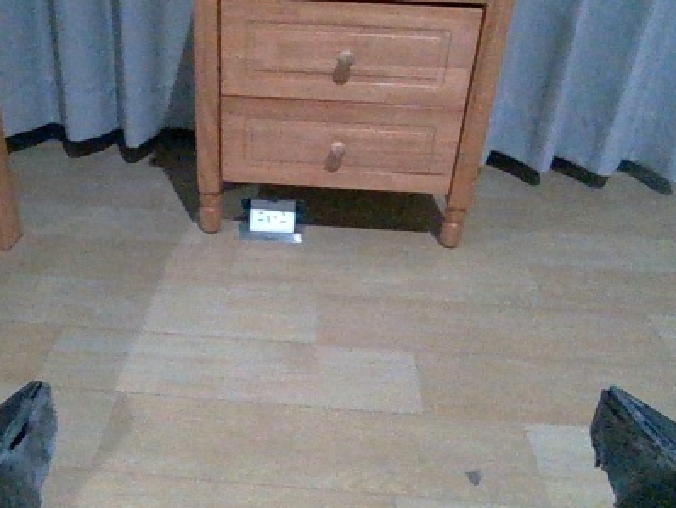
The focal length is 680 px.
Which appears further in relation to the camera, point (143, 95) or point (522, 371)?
point (143, 95)

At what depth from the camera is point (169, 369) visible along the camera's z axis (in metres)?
0.871

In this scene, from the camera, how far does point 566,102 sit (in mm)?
1338

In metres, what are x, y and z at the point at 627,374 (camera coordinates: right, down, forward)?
(0.388, 0.164, 0.957)

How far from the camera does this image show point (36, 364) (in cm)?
85.0

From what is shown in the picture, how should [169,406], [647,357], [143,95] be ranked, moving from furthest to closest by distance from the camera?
1. [143,95]
2. [647,357]
3. [169,406]

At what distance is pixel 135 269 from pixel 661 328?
31.79 inches

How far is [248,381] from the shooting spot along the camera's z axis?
867mm

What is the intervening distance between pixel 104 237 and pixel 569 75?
874 mm

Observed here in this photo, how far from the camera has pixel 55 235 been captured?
1125mm

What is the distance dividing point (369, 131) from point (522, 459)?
1.672 ft

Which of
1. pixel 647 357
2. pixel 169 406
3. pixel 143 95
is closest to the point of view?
pixel 169 406

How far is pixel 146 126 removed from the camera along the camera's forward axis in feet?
4.255

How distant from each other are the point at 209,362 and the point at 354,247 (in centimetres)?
38.2

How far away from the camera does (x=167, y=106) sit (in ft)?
4.283

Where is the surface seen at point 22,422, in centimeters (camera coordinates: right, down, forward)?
(-4.2, 2.2, 8.5)

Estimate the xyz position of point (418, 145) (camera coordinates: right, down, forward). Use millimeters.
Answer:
(119, -163, 1047)

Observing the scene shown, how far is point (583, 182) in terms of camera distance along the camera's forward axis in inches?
57.61

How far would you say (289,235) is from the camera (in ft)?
3.888

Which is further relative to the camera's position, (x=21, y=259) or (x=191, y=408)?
(x=21, y=259)

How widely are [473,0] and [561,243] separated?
490 mm

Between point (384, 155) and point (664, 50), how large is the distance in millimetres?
619

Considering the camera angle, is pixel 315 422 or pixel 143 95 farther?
pixel 143 95
